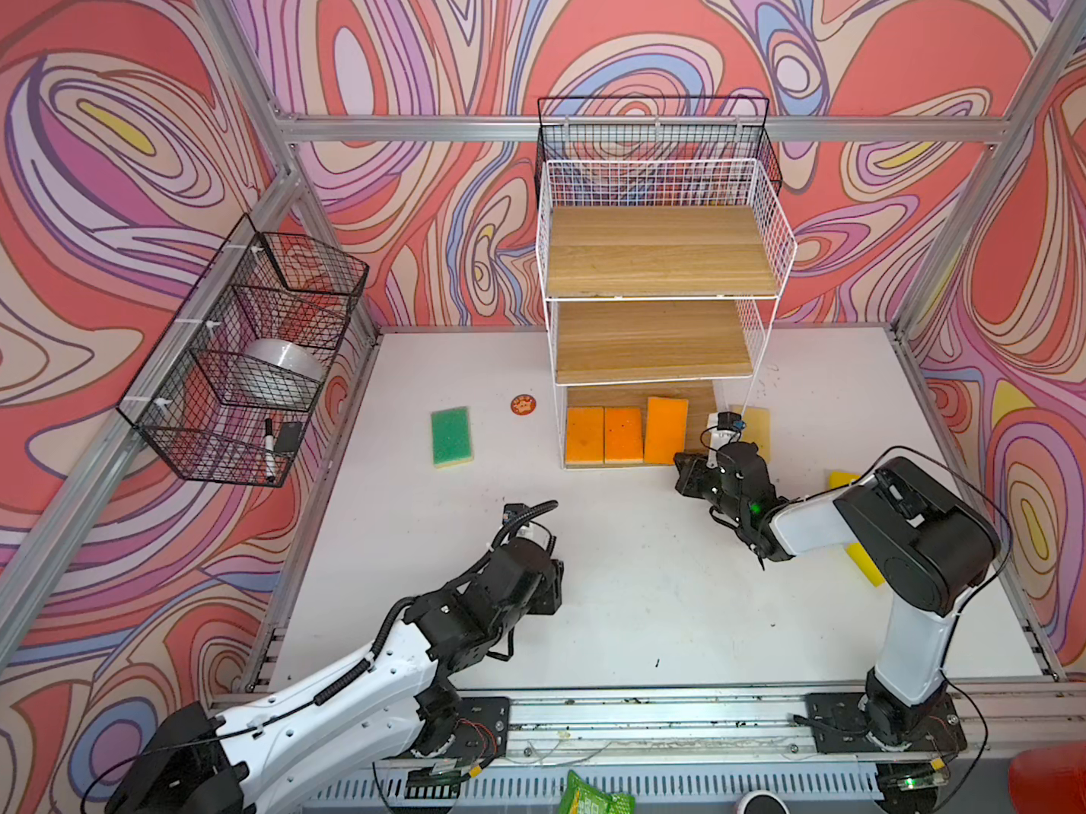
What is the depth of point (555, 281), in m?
0.71
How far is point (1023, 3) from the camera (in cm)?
81.9
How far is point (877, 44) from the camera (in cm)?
85.7
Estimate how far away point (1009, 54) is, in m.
0.86
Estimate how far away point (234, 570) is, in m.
0.80
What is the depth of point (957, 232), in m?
1.08
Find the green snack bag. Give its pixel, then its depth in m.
(577, 796), 0.681 m
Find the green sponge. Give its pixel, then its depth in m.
(452, 443), 1.022 m
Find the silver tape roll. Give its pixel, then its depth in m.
(282, 361), 0.744 m
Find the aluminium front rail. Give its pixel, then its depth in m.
(617, 728), 0.758 m
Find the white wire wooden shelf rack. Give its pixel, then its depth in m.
(664, 280), 0.717 m
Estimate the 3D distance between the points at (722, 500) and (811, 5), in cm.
74.7
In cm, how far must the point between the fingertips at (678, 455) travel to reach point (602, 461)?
13.5
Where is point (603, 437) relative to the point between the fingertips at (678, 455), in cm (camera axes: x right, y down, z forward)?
-13.2, -2.7, 3.5
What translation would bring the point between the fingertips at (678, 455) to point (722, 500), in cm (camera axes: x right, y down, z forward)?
4.8, 4.7, -14.9
